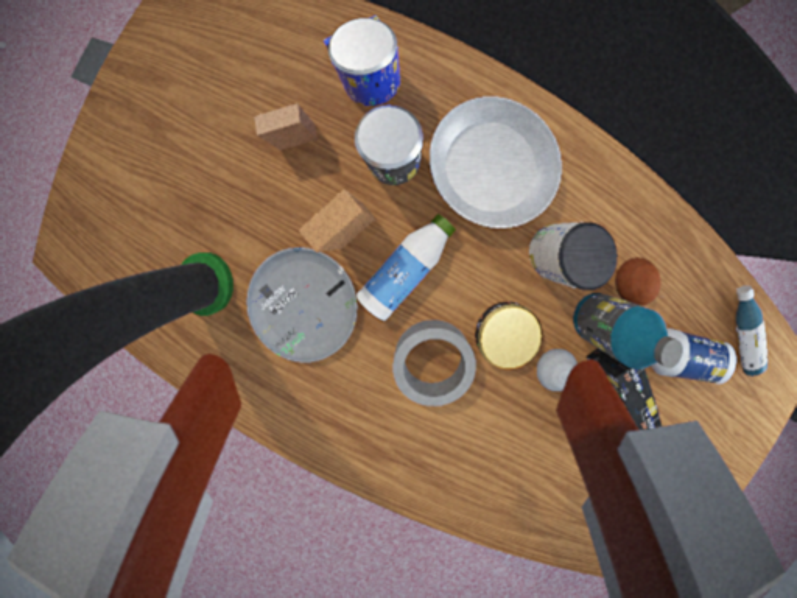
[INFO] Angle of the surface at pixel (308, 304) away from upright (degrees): 90°
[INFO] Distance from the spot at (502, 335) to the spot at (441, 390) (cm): 10.5cm
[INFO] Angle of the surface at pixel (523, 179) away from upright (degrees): 90°
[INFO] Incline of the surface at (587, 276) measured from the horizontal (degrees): 0°
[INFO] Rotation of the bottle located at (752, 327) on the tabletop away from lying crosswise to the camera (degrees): 62°
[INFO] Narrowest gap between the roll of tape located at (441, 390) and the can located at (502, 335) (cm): 1.0cm
